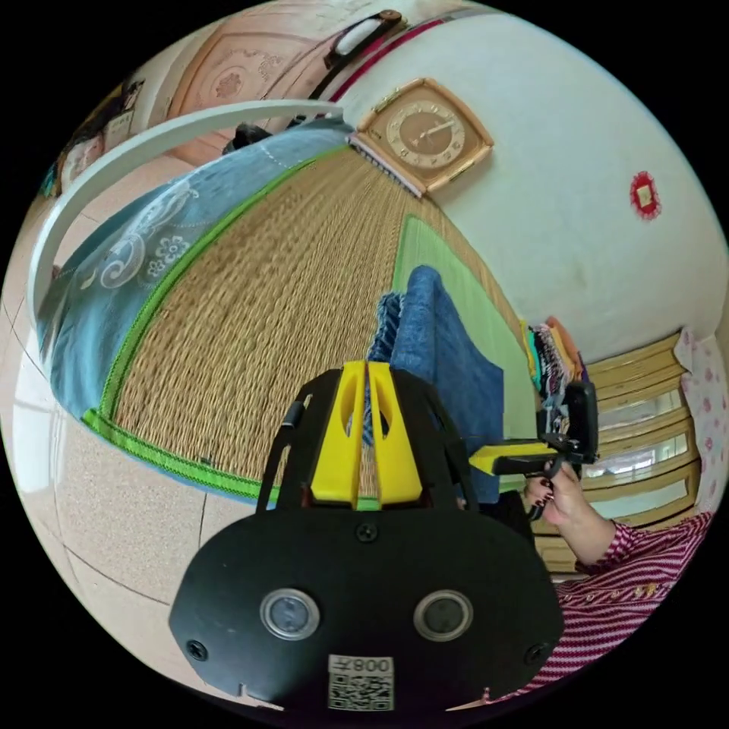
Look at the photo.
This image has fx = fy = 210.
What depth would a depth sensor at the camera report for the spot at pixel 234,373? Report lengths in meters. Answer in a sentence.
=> The camera is 0.189 m from the spot at pixel 234,373.
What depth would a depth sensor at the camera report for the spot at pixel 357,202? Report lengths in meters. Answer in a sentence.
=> The camera is 0.386 m from the spot at pixel 357,202.
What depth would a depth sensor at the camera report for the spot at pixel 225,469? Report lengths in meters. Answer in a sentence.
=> The camera is 0.160 m from the spot at pixel 225,469.
